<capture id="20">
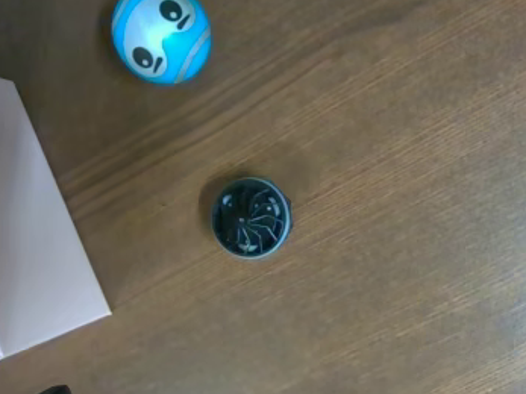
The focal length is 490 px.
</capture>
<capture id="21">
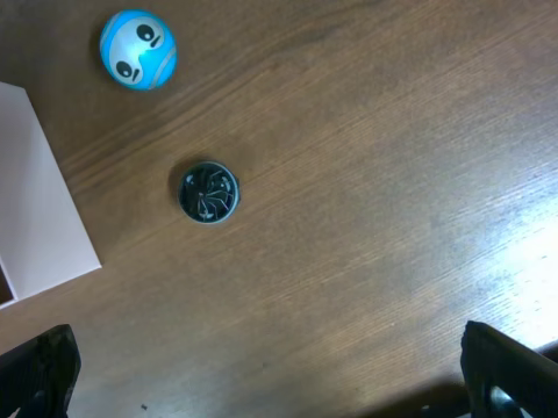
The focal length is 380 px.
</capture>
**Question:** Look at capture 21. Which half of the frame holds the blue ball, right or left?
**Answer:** Left

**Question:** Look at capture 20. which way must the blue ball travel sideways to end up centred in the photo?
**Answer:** Right

